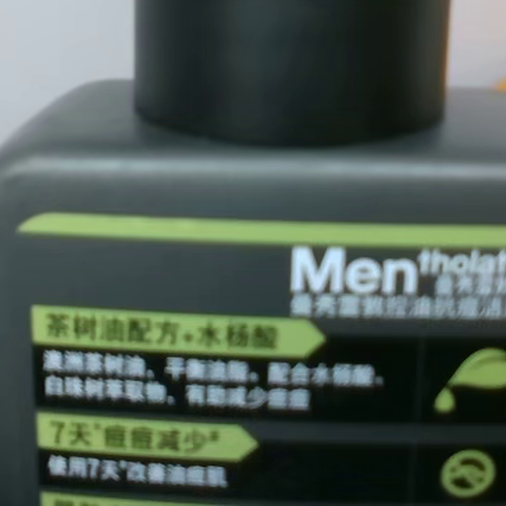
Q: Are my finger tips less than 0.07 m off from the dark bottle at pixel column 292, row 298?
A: yep
